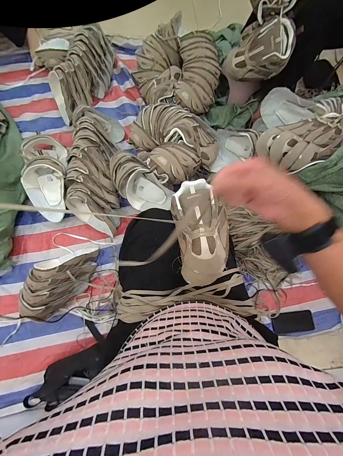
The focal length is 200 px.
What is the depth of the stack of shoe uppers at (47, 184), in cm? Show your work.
Edge pixels: (48, 136), (44, 218)
Physical size ≈ 34.2 cm
Size in the image = √((48 − 44)² + (218 − 136)²) = 82 px
Distance from the camera = focal length × physical size / size in the image = 200 × 34.2 / 82 = 83.4 cm
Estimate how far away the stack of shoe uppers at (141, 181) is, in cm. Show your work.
Edge pixels: (112, 156), (168, 210)
Physical size ≈ 30.9 cm
Size in the image = √((168 − 112)² + (210 − 156)²) = 78 px
Distance from the camera = focal length × physical size / size in the image = 200 × 30.9 / 78 = 79.2 cm
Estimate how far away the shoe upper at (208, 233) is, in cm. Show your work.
Edge pixels: (192, 181), (209, 284)
Physical size ≈ 24.7 cm
Size in the image = √((209 − 192)² + (284 − 181)²) = 104 px
Distance from the camera = focal length × physical size / size in the image = 200 × 24.7 / 104 = 47.5 cm
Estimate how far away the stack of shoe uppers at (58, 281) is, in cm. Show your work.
Edge pixels: (18, 311), (99, 249)
Physical size ≈ 38.8 cm
Size in the image = √((99 − 18)² + (311 − 249)²) = 102 px
Distance from the camera = focal length × physical size / size in the image = 200 × 38.8 / 102 = 76.1 cm
